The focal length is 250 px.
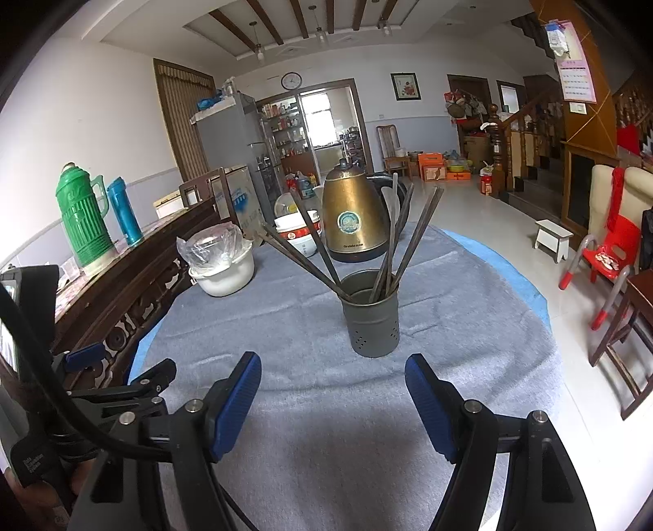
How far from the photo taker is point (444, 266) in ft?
1.613

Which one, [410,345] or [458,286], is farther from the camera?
[458,286]

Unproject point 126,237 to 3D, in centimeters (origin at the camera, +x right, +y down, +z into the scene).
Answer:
(-66.1, -16.4, 60.3)

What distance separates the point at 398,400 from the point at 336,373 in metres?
0.097

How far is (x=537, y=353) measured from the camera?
0.834ft

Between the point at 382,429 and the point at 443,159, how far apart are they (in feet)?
14.240

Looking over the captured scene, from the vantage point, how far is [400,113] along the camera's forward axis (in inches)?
141.59

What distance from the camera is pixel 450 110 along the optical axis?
11.174 feet

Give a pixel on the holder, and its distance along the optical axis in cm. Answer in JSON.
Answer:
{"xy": [370, 315], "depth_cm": 30.1}

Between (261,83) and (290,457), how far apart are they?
16.544 feet

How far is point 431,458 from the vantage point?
0.206 meters

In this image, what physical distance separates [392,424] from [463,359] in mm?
131

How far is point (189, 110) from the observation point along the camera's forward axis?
2.132 meters

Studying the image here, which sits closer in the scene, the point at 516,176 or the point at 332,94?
the point at 516,176

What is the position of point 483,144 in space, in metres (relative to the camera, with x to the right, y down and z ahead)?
(2.760, -2.594, 3.376)

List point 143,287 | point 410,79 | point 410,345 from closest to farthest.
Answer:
point 410,345 → point 143,287 → point 410,79

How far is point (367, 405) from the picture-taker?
283mm

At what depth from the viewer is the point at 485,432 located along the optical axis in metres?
0.065
